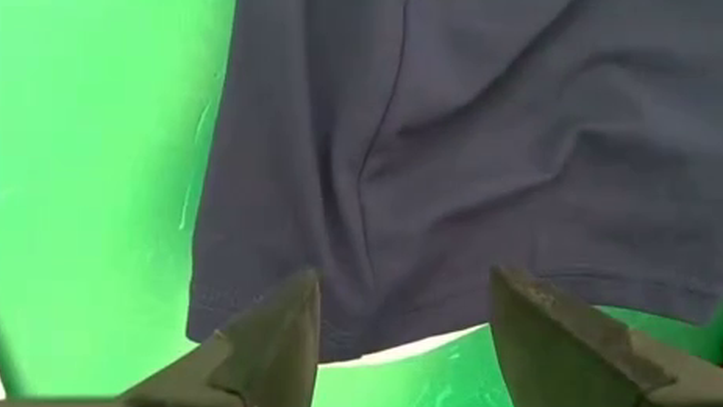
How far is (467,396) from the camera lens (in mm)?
250

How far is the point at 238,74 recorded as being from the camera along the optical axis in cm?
15.3

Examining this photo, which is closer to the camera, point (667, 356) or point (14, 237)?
point (667, 356)

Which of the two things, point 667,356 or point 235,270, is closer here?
point 667,356

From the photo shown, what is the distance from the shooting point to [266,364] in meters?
0.07

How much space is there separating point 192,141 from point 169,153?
0.01 metres

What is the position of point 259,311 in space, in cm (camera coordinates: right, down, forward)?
(-1.6, 1.7, 8.2)

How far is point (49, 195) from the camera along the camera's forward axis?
186 millimetres

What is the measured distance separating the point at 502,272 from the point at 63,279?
0.552ft

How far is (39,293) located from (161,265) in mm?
45

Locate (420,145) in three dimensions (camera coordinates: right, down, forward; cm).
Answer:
(2.0, -1.9, 17.0)

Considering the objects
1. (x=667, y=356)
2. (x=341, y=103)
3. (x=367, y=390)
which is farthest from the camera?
(x=367, y=390)

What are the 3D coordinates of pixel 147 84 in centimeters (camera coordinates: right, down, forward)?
(-8.1, -4.5, 19.1)

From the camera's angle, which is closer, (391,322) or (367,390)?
(391,322)

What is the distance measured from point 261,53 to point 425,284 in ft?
0.31

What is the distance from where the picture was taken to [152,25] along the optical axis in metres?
0.19

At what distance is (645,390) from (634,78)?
151 mm

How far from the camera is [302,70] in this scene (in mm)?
151

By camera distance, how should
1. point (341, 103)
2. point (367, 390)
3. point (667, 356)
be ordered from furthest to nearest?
point (367, 390), point (341, 103), point (667, 356)

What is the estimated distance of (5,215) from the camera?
7.21 inches

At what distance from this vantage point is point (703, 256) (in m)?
0.19

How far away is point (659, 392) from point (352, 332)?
0.387ft

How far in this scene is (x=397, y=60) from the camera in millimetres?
155
